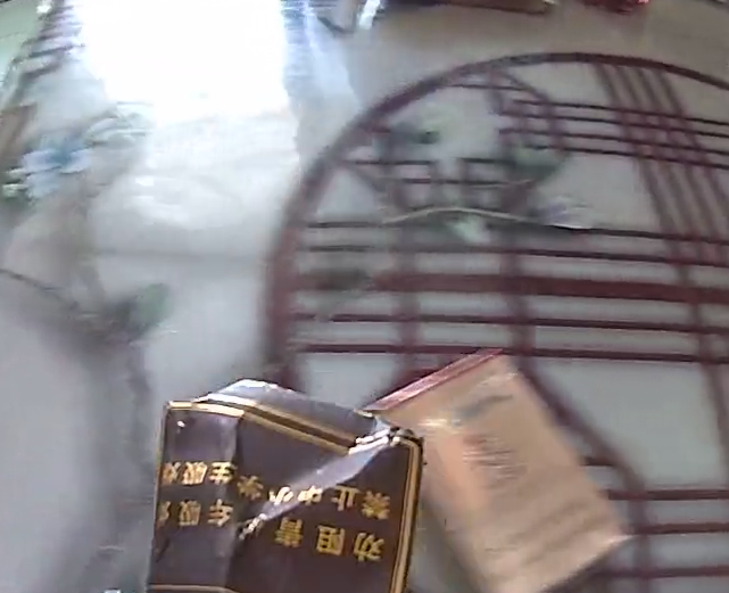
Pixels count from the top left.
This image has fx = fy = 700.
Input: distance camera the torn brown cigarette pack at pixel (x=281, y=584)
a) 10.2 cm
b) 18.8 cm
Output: a) 10.2 cm
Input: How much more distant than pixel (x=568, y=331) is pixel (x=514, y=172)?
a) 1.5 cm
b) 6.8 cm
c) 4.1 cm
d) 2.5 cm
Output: b) 6.8 cm
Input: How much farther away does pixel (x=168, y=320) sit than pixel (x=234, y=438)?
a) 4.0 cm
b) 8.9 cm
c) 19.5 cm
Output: c) 19.5 cm
